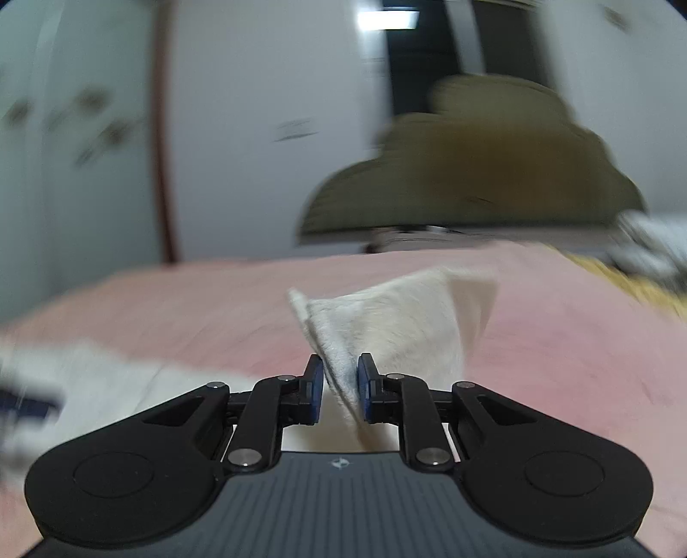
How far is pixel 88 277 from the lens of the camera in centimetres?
100.2

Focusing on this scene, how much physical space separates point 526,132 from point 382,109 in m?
0.701

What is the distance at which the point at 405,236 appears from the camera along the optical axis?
128.3cm

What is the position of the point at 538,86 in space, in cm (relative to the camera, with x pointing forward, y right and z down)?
(111.4, 94.0, -101.3)

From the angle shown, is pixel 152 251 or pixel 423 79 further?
pixel 152 251

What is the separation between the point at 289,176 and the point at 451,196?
0.771 meters

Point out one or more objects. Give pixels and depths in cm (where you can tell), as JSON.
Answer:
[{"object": "pink bed", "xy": [171, 309], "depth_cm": 49.1}, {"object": "white pants", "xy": [411, 326]}]

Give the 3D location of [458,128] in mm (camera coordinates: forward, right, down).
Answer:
(1262, 512, -750)

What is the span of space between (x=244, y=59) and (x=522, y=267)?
164.1 centimetres

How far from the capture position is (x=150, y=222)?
1457 millimetres

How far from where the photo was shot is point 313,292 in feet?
1.727

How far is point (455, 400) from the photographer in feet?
0.277

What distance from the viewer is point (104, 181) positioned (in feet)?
3.530

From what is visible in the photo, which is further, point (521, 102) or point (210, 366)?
point (521, 102)

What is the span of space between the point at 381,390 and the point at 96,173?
5.064ft

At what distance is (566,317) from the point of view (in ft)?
1.190

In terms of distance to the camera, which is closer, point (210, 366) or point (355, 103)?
point (210, 366)

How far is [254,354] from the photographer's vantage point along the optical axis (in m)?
0.337
